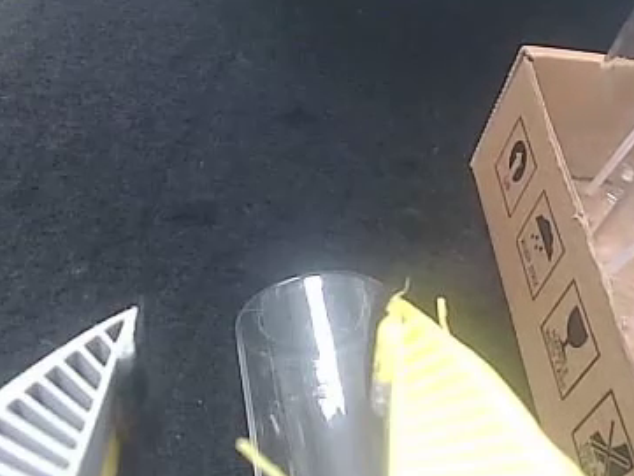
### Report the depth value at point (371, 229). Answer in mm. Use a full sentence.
The camera sees point (371, 229) at a depth of 268 mm.

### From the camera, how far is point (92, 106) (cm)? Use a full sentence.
Point (92, 106) has a depth from the camera of 27.6 cm.

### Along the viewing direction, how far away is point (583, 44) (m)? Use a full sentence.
From where the picture was taken, point (583, 44) is about 0.361 m away.

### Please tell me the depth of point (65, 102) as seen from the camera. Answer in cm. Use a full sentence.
Looking through the camera, point (65, 102) is about 27.3 cm away.

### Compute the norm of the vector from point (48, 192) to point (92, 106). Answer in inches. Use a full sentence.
The estimated distance from point (92, 106) to point (48, 192) is 1.7 in.

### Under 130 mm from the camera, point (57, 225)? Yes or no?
No.

